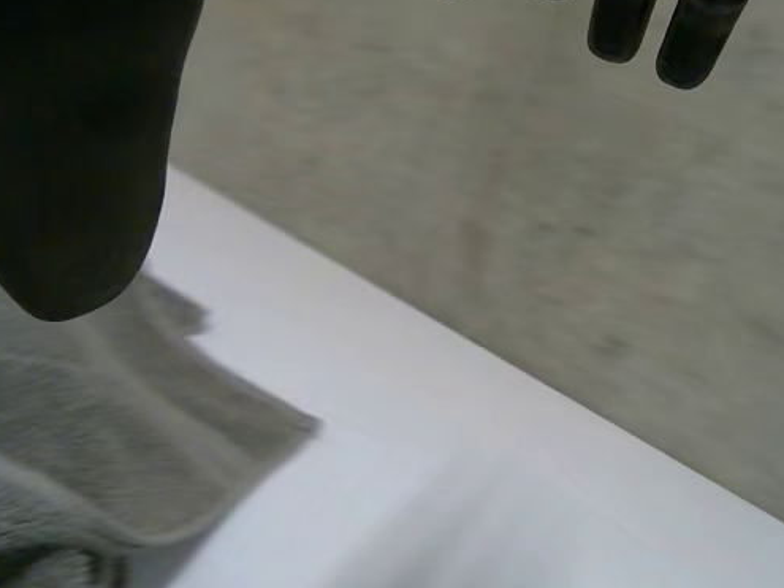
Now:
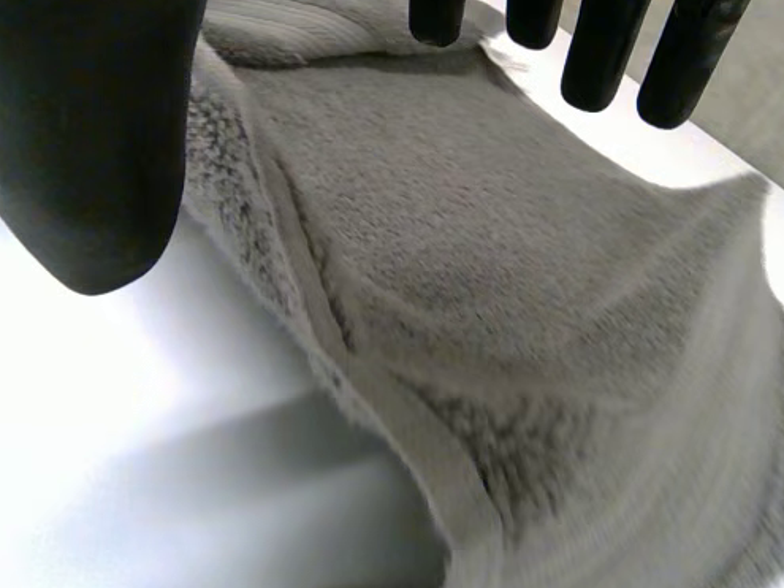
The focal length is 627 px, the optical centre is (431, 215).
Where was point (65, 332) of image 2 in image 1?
out of view
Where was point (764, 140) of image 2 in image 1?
[443, 297]
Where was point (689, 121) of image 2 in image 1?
[381, 289]
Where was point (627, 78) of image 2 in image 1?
[321, 257]
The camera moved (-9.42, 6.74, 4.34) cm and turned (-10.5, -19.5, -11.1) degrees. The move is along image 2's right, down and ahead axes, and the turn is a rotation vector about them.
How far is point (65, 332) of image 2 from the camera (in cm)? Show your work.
Same point in image 1: out of view, so can't triangulate
Depth ≈ 19.9 cm
